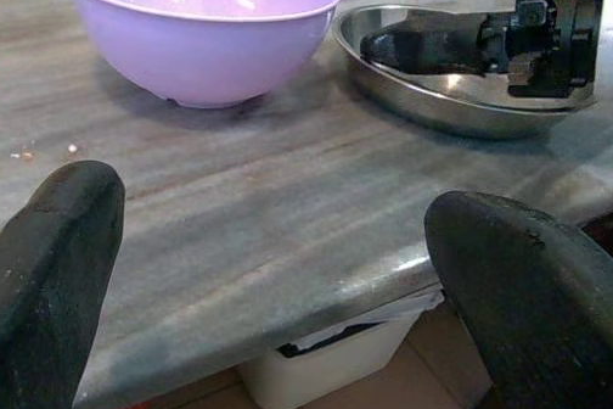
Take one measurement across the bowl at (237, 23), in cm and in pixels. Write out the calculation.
Actual span: about 11.8 cm
Edges: (84, 23), (329, 23)
Span in the image = 329 - 84 = 245 px
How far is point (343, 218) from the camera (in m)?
0.214
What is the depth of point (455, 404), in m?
0.897
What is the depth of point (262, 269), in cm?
18.6
